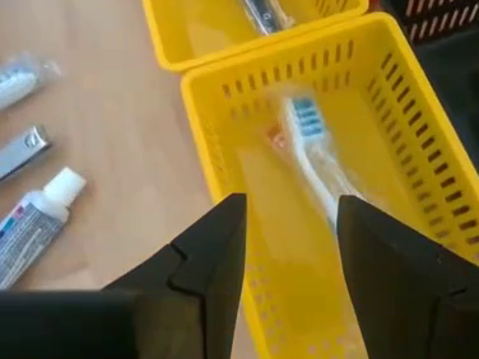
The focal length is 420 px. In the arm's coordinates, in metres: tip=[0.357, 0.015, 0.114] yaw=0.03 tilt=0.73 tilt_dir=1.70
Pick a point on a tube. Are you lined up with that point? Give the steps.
Tube: pixel (28, 229)
Spot straight below the gripper: (301, 254)
Offset right in the image: about -0.147 m
Offset up in the image: about 0.011 m
Image right, in the arm's axes = (cos(yaw), sin(yaw)) = (cos(0.03), sin(0.03)) = (1.000, 0.030)
Image up, in the arm's axes = (-sin(yaw), cos(yaw)) = (-0.030, 1.000)
Move = offset right * image right + offset up * image up = -0.147 * (1.000, 0.030) + 0.011 * (-0.030, 1.000) = (-0.147, 0.007) m
Target = tip + move = (0.357, 0.015) + (-0.147, 0.007) = (0.210, 0.022) m
Length of the move = sqrt((-0.147)^2 + 0.007^2) = 0.147 m
Lined up (within 0.02 m)? 0.147 >= 0.02, so no
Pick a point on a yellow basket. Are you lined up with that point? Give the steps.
Yellow basket: pixel (201, 27)
Spot straight below the gripper: (301, 254)
Offset right in the image: about -0.063 m
Offset up in the image: about 0.148 m
Image right, in the arm's axes = (cos(yaw), sin(yaw)) = (cos(0.03), sin(0.03)) = (1.000, 0.030)
Image up, in the arm's axes = (-sin(yaw), cos(yaw)) = (-0.030, 1.000)
Move = offset right * image right + offset up * image up = -0.063 * (1.000, 0.030) + 0.148 * (-0.030, 1.000) = (-0.067, 0.146) m
Target = tip + move = (0.357, 0.015) + (-0.067, 0.146) = (0.290, 0.161) m
Length of the move = sqrt((-0.067)^2 + 0.146^2) = 0.161 m
Lined up (within 0.02 m)? 0.161 >= 0.02, so no
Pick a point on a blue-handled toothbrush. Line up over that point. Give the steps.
Blue-handled toothbrush: pixel (14, 80)
Spot straight below the gripper: (301, 254)
Offset right in the image: about -0.179 m
Offset up in the image: about 0.105 m
Image right, in the arm's axes = (cos(yaw), sin(yaw)) = (cos(0.03), sin(0.03)) = (1.000, 0.030)
Image up, in the arm's axes = (-sin(yaw), cos(yaw)) = (-0.030, 1.000)
Move = offset right * image right + offset up * image up = -0.179 * (1.000, 0.030) + 0.105 * (-0.030, 1.000) = (-0.182, 0.100) m
Target = tip + move = (0.357, 0.015) + (-0.182, 0.100) = (0.175, 0.115) m
Length of the move = sqrt((-0.182)^2 + 0.100^2) = 0.208 m
Lined up before the move (within 0.02 m)? 0.208 >= 0.02, so no
